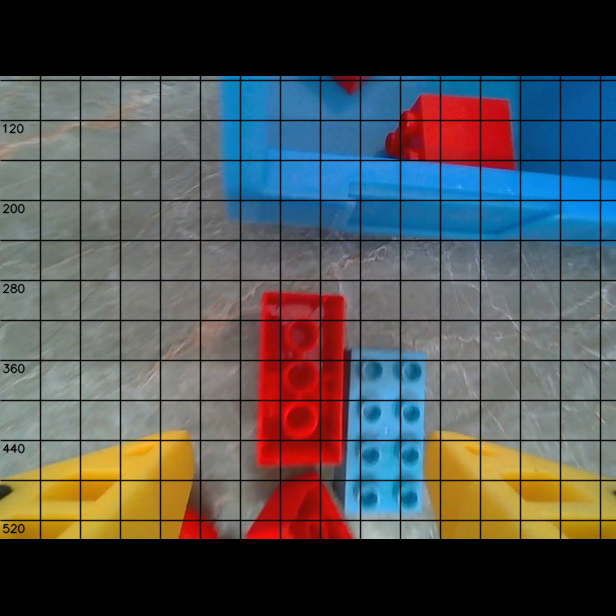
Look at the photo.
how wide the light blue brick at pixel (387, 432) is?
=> My estimate is 0.032 m.
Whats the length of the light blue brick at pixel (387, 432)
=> Around 0.063 m long.
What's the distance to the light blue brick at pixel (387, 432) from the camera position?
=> About 0.150 m from the camera.
